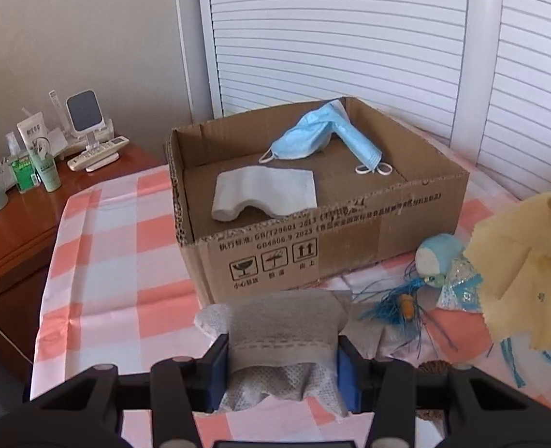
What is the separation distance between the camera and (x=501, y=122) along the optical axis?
438 millimetres

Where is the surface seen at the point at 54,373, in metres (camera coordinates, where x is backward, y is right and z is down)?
(-0.243, -0.188, 0.120)

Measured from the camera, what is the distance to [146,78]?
3.032 ft

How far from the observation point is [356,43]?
0.613 metres

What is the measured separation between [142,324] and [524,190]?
53.6 centimetres

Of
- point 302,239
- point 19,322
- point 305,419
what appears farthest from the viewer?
point 19,322

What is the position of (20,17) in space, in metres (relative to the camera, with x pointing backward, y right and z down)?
(-0.597, -0.610, -0.516)

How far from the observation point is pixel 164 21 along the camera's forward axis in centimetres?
87.2

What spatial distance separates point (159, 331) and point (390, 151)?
327 mm

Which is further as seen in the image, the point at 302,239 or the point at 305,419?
the point at 302,239

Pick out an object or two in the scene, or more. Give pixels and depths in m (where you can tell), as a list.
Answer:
- yellow cloth (526, 272)
- open cardboard box (323, 247): 0.282 m
- checked tablecloth (103, 272): 0.337 m
- folded grey cloth (282, 320): 0.142 m
- blue plush toy (434, 262): 0.276 m
- white cloth (263, 194): 0.365 m

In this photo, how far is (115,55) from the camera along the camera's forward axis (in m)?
0.830

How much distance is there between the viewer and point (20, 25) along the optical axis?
60.7cm

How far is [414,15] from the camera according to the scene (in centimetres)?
49.3

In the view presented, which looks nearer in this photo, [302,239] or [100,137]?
[302,239]

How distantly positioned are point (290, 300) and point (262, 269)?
0.405 ft

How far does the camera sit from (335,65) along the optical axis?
67.5 cm

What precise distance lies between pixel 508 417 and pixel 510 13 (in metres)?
0.512
